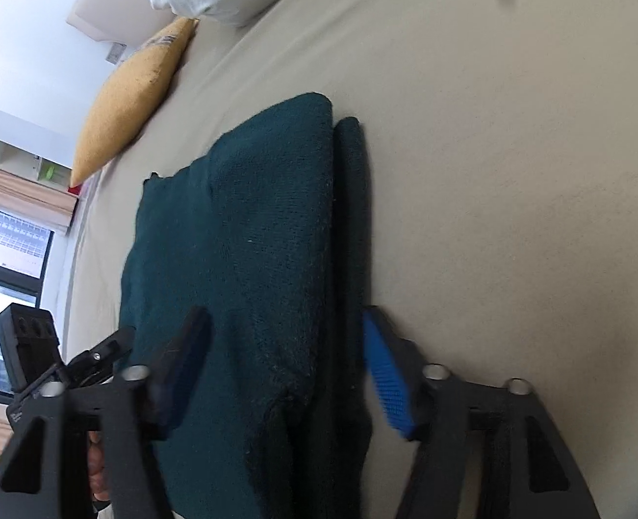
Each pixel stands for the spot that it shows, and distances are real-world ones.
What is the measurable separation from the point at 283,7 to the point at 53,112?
233.8 centimetres

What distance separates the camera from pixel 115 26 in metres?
1.092

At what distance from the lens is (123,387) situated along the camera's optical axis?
2.65 inches

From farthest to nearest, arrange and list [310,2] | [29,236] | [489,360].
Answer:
[29,236] → [310,2] → [489,360]

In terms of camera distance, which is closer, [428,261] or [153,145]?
[428,261]

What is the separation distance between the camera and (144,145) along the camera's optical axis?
1.664ft

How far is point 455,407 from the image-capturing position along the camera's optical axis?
0.233 ft

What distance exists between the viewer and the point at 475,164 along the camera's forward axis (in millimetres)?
128

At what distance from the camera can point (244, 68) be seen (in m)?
0.302

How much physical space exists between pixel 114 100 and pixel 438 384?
2.507ft

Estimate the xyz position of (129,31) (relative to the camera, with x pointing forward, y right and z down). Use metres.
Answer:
(1.161, -1.111, -1.366)

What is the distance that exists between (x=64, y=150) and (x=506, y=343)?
2725 millimetres

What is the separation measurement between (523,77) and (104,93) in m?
0.872

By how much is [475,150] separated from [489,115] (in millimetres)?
23

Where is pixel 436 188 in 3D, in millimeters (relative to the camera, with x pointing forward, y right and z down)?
(139, 59, -34)

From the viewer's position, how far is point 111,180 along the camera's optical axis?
2.196 ft

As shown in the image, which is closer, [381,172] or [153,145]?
[381,172]

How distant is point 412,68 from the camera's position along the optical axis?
0.524ft

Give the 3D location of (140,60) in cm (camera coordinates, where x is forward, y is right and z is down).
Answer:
(53.8, -43.9, -49.8)

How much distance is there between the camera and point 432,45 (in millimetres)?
152

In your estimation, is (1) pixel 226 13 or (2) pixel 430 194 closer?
(2) pixel 430 194

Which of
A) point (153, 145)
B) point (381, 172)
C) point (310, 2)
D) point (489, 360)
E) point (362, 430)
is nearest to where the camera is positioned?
point (489, 360)

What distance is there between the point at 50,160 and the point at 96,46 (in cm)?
104.5
